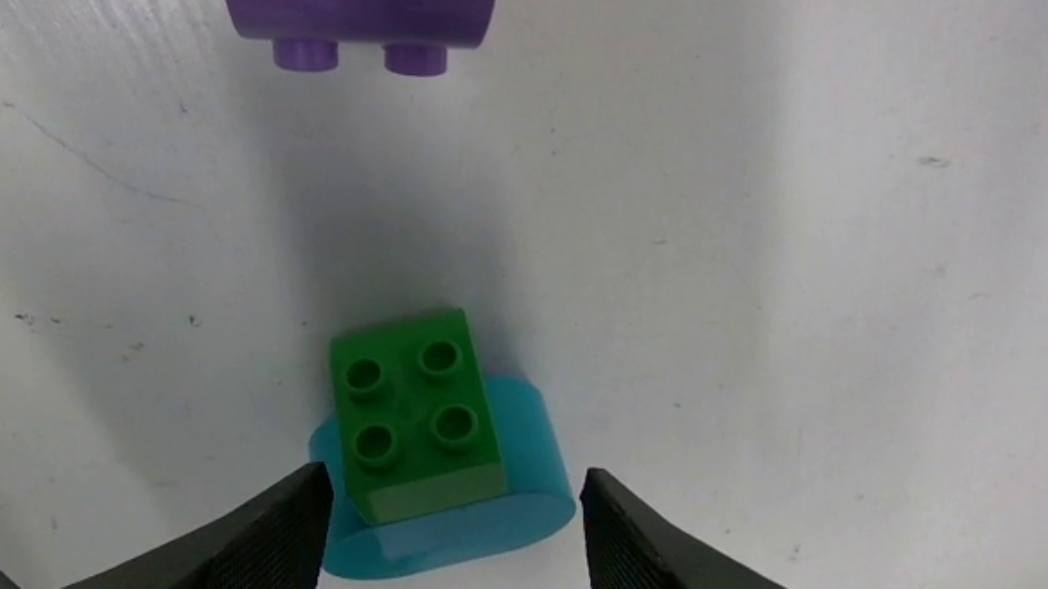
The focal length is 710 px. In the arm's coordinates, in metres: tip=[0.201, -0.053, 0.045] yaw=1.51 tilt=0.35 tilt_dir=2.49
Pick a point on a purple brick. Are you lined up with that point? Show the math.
Purple brick: at (358, 4)
Going straight down, the gripper lands at: (452, 477)
Offset right in the image ≈ -0.012 m
Offset up in the image ≈ 0.089 m
Image right, in the arm's axes = (cos(yaw), sin(yaw)) = (cos(1.51), sin(1.51)) = (0.061, 0.998)
Image up, in the arm's axes = (-sin(yaw), cos(yaw)) = (-0.998, 0.061)
Move = offset right × image right + offset up × image up = -0.012 × (0.061, 0.998) + 0.089 × (-0.998, 0.061) = (-0.090, -0.007) m
New position = tip + move = (0.201, -0.053) + (-0.090, -0.007) = (0.111, -0.060) m
Length of the move = √((-0.090)² + (-0.007)²) = 0.090 m
Lined up (within 0.02 m)? 0.090 ≥ 0.02, so no
